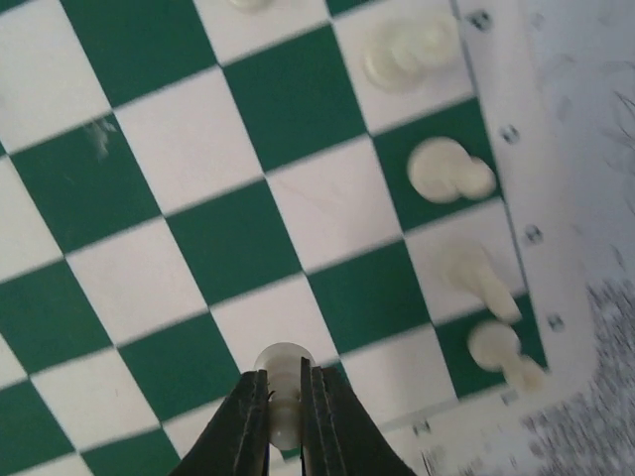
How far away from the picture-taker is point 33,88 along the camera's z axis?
4.95 inches

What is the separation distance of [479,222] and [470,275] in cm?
2.3

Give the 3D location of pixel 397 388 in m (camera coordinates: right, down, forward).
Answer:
(0.031, 0.059, 0.169)

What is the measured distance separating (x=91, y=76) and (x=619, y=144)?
0.582ft

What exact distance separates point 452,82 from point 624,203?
7.9cm

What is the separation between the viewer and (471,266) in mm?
144

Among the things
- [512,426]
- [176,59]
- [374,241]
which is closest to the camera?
[176,59]

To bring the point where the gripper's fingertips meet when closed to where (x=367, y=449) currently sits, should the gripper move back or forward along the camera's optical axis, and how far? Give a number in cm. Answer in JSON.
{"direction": "back", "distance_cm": 3.5}

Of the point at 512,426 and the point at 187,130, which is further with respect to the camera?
the point at 512,426

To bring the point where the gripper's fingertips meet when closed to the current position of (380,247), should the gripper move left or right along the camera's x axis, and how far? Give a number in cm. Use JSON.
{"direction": "right", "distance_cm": 2.8}

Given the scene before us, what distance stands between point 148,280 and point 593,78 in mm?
165

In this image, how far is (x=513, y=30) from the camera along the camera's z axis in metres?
0.14

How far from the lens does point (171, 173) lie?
13.8 cm

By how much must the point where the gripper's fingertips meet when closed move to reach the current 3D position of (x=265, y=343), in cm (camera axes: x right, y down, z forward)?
(-1.4, 0.5, 6.3)

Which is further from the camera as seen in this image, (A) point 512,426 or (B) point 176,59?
(A) point 512,426

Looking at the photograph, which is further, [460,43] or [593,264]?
[593,264]

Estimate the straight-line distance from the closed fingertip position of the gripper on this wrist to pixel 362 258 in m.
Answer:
0.07

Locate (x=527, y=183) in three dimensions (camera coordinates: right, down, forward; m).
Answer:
(0.072, -0.019, 0.153)

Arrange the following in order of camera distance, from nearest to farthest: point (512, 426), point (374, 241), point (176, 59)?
point (176, 59) → point (374, 241) → point (512, 426)

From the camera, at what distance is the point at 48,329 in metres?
0.15

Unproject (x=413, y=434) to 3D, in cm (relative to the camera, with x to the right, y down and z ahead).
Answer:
(3.9, 8.0, 17.6)

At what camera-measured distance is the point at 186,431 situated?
0.535 ft

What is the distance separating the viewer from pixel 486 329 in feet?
0.54

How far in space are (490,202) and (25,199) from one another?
15.9 centimetres

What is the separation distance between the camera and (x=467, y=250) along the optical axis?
0.15m

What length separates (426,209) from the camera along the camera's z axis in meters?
0.15

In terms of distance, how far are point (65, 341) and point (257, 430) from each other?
0.11m
